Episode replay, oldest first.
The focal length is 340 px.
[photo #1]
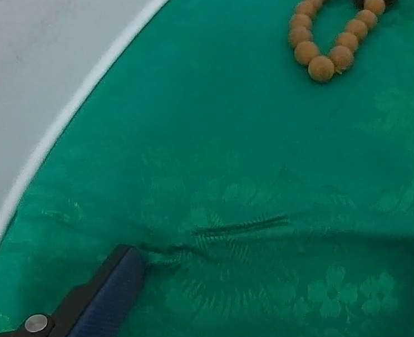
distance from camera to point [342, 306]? 9.8 centimetres
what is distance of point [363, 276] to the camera 10.1 centimetres
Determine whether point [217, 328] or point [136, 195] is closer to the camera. point [217, 328]
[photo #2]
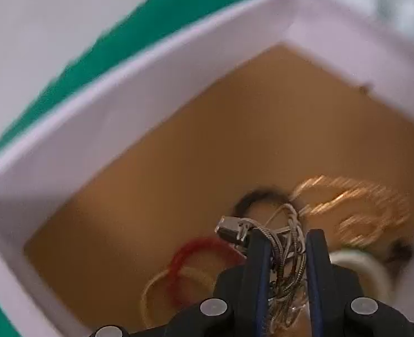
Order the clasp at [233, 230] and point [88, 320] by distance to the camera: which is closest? the clasp at [233, 230]
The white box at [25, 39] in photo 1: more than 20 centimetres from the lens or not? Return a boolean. false
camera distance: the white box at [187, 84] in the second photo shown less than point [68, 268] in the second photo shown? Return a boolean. false
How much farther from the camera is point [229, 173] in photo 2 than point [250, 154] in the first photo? 19.6 centimetres
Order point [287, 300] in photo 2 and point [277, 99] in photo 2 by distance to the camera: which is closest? point [287, 300] in photo 2
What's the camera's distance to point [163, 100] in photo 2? 33.8 centimetres
